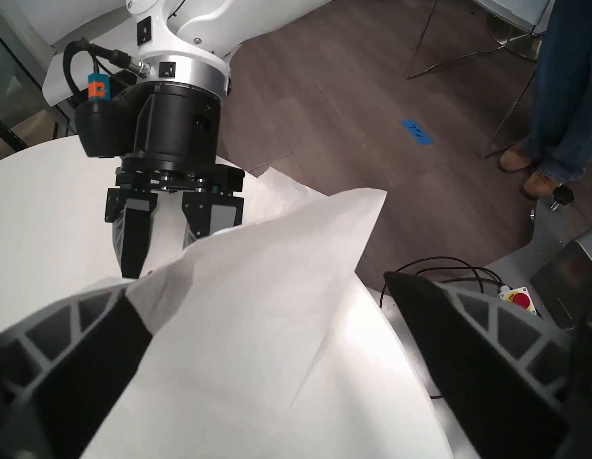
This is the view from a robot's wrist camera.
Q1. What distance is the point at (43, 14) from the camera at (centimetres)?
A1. 113.3 cm.

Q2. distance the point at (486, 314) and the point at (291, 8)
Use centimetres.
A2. 26.9 cm.

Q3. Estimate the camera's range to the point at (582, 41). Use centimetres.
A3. 60.5 cm.

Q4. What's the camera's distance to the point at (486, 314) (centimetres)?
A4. 7.9 cm.

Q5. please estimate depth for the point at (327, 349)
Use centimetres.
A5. 24.1 cm.

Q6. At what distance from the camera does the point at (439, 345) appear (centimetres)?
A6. 8.8 cm.

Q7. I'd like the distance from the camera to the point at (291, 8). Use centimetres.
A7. 24.8 cm.

